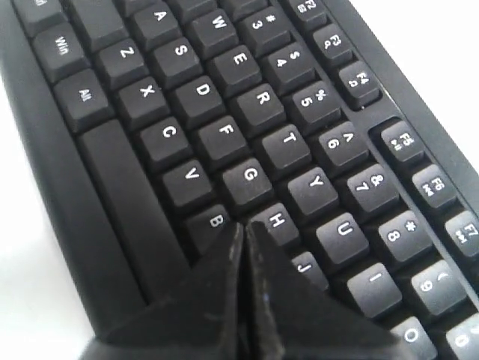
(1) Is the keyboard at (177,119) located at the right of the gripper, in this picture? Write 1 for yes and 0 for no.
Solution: 0
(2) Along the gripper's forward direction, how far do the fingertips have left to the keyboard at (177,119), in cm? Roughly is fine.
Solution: Looks like 4 centimetres.
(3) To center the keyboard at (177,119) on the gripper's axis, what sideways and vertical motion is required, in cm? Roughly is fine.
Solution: Move the gripper 2 centimetres left and 4 centimetres up.
